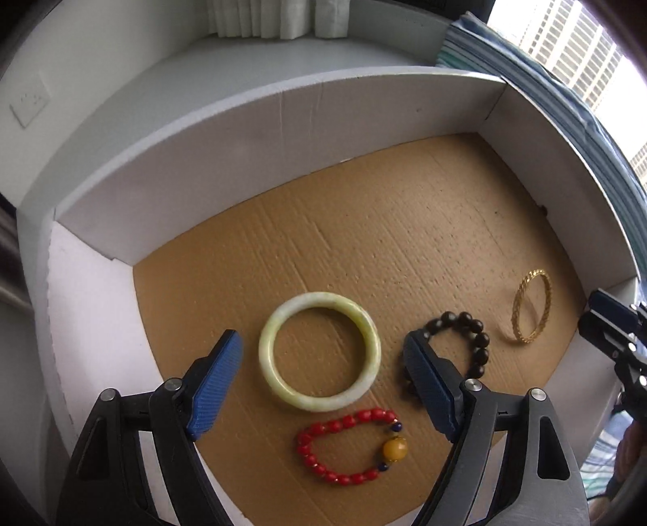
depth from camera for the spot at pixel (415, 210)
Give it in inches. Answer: 7.8in
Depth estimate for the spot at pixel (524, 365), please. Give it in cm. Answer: 15.5cm
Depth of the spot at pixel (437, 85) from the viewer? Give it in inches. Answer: 6.2in
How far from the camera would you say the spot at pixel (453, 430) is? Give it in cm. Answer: 5.4cm
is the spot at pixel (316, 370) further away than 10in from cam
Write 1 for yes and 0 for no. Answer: 0
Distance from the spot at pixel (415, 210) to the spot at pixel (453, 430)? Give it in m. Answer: 0.179m
